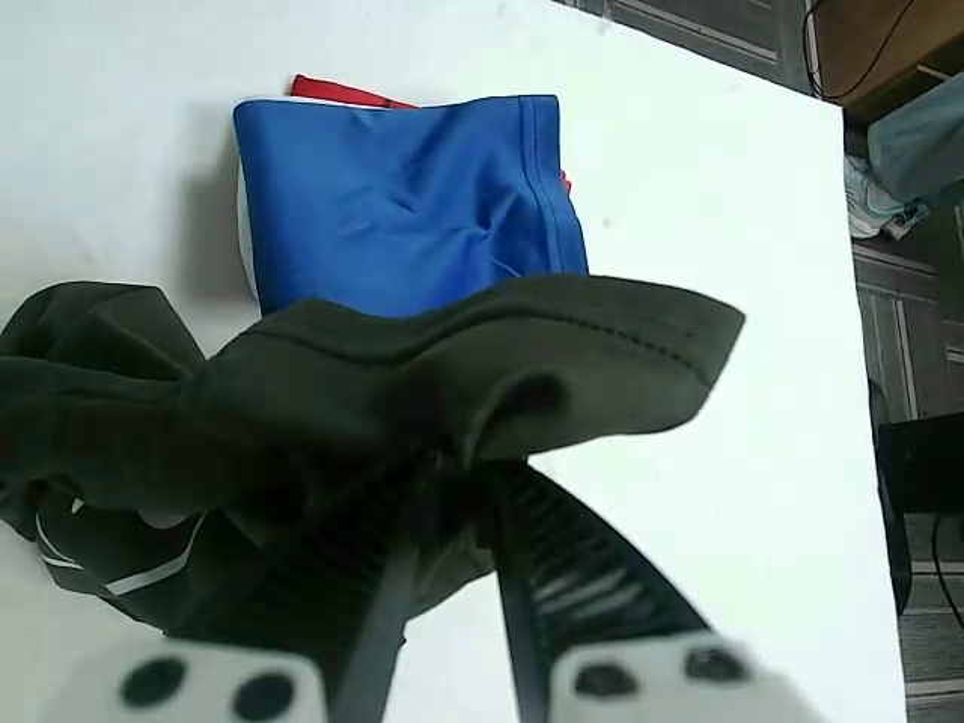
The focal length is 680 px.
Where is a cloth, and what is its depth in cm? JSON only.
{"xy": [443, 204], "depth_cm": 32.5}
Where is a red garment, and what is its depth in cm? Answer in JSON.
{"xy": [306, 86], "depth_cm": 36.7}
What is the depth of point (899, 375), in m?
1.466
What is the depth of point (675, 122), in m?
0.473
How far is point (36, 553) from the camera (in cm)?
28.3
